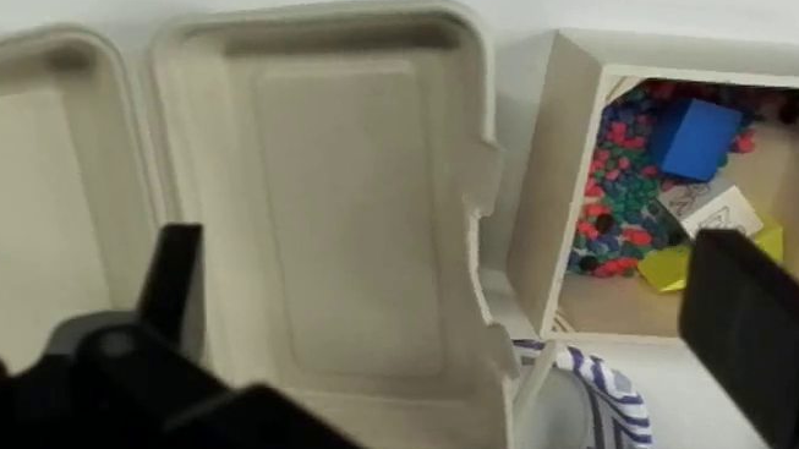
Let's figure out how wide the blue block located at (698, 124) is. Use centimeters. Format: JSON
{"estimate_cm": 3.4}

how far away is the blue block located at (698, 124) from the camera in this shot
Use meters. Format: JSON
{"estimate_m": 0.412}

